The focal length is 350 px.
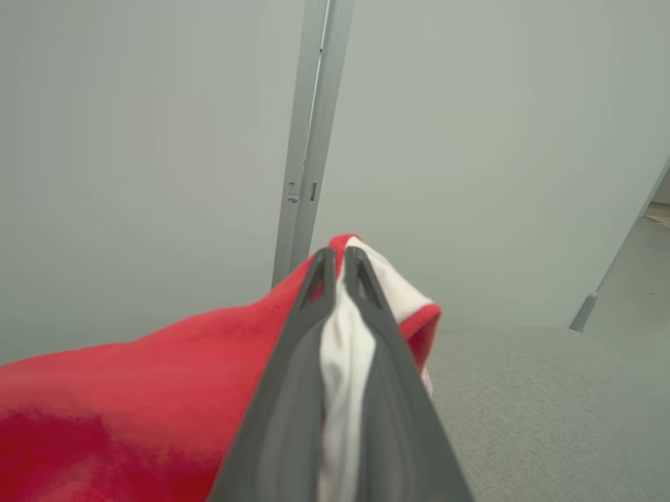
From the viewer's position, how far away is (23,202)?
0.45 metres

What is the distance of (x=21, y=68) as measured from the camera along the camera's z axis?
38.1 centimetres

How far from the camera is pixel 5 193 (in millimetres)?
437

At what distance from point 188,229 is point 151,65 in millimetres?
229

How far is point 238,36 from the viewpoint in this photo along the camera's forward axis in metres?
0.44

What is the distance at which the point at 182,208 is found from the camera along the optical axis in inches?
20.23

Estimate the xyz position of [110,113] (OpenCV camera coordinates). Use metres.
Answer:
(-0.299, -0.183, 0.440)

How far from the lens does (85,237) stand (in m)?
0.49

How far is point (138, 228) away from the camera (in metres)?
0.51

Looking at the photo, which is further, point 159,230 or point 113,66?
point 159,230

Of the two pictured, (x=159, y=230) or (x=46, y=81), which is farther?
(x=159, y=230)

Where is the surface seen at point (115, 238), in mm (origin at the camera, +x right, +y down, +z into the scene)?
(-328, -19, 504)

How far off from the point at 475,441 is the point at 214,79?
52.9cm

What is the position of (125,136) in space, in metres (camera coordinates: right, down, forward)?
(-0.289, -0.157, 0.458)

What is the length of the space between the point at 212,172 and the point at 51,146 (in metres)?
0.21

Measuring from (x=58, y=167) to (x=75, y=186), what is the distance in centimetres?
3.2

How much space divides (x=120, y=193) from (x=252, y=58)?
269 millimetres

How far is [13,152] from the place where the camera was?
0.42 m

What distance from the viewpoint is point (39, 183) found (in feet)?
1.47

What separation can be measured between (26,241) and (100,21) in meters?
0.32
